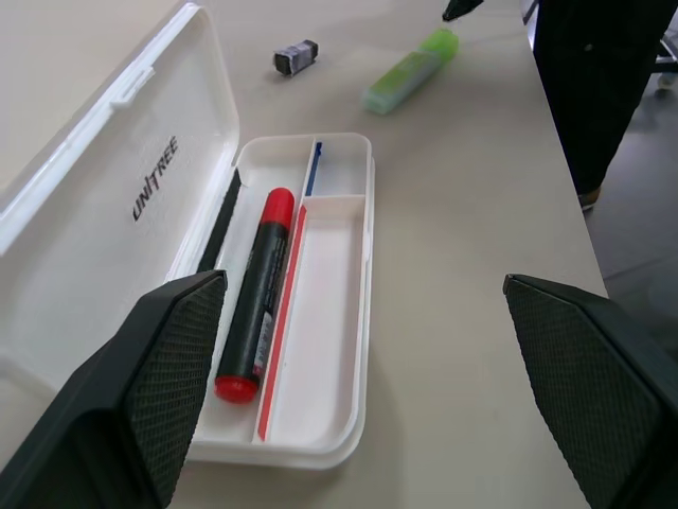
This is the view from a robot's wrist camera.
> Looking at this photo, what's the depth of the surface at [397, 323] (millimeters)?
197
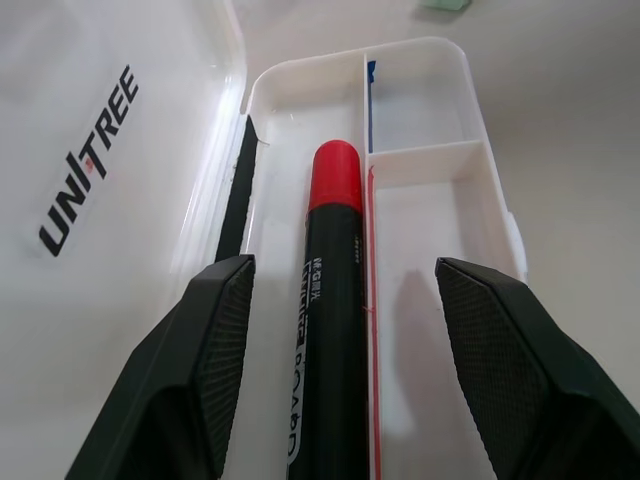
> Looking at this photo, what's the depth of the surface at [34, 163] (millimeters)?
72
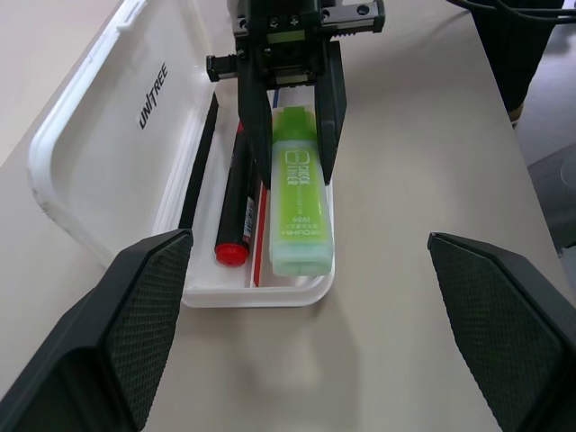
> Looking at this photo, what's the depth of the surface at [523, 322] (millimeters)?
64
